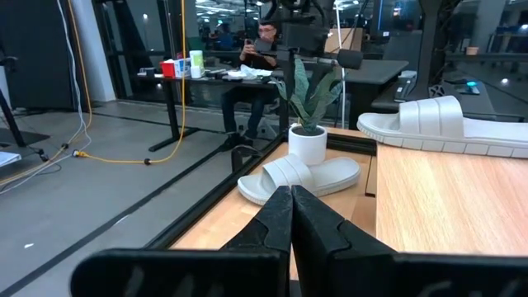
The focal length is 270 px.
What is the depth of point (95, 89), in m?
4.716
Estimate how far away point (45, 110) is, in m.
4.514
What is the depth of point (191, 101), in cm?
413.9
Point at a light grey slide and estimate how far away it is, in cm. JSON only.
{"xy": [430, 127], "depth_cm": 36.3}
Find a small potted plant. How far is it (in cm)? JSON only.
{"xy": [308, 103], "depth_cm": 61.1}
